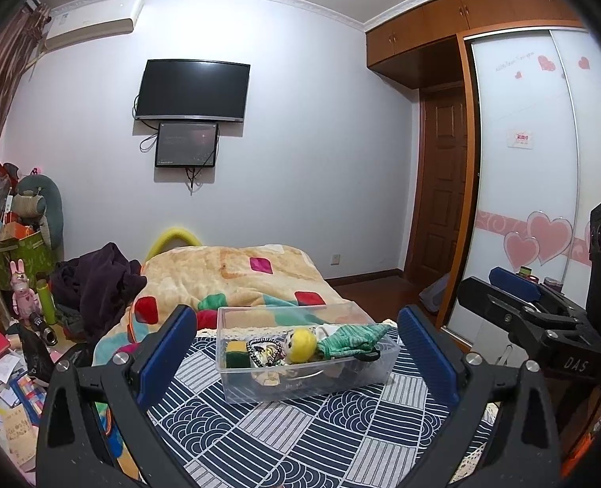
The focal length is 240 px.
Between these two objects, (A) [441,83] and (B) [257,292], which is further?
(A) [441,83]

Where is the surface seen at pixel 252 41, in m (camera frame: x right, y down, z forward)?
(-0.351, -1.485, 1.302)

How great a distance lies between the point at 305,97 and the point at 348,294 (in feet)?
5.400

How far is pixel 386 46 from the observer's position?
1.463m

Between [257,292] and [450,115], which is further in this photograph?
[450,115]

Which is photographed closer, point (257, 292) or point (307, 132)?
point (257, 292)

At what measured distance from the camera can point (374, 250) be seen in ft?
7.589

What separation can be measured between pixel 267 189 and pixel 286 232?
366mm

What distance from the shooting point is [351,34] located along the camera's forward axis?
1.581m

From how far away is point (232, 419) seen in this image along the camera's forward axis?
244 millimetres

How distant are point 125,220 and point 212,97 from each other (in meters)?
0.987

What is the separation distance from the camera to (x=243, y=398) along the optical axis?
27.0 centimetres

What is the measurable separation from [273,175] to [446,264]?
1.696 meters

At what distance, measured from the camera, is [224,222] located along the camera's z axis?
1.619 metres

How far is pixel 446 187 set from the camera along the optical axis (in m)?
1.891

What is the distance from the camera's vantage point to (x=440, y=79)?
160.5 cm

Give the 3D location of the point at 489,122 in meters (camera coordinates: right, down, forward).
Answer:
(1.103, -0.694, 0.956)
